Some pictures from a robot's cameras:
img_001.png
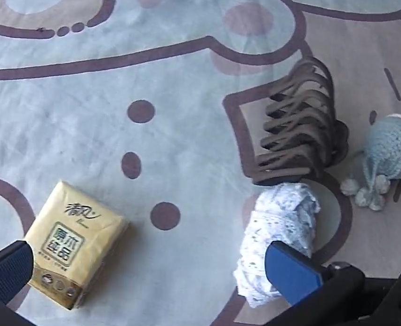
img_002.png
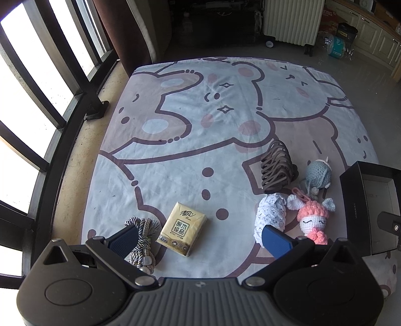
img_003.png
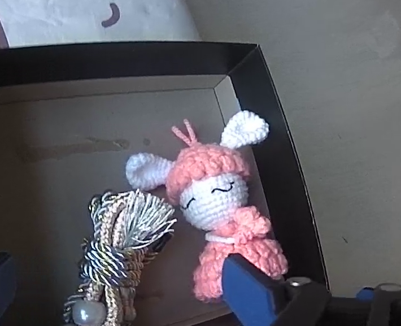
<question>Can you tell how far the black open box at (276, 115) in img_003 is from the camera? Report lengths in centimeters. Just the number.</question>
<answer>28.5</answer>
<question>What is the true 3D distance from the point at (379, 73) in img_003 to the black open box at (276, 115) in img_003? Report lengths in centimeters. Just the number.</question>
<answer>57.0</answer>
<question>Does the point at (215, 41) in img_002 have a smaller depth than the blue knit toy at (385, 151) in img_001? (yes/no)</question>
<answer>No.</answer>
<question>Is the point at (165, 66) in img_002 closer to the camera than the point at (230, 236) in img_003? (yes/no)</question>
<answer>No.</answer>
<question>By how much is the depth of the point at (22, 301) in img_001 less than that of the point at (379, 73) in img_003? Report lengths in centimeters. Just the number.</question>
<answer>53.4</answer>
